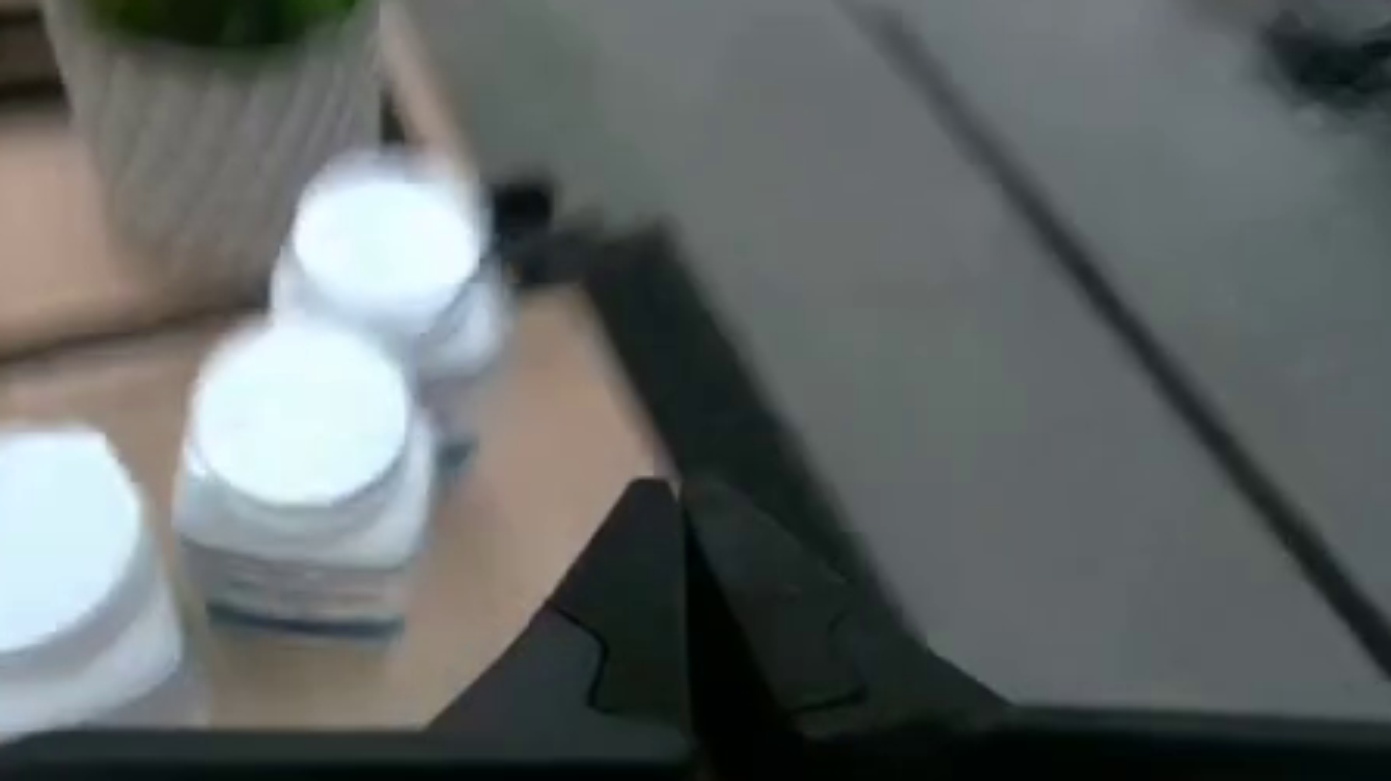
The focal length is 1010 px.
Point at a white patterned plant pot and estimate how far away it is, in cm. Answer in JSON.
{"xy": [213, 129], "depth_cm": 38.4}
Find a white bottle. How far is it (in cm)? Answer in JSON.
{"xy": [309, 452], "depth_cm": 17.0}
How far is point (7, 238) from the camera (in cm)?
44.6
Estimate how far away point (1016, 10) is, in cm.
204.3
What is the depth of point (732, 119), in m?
1.689
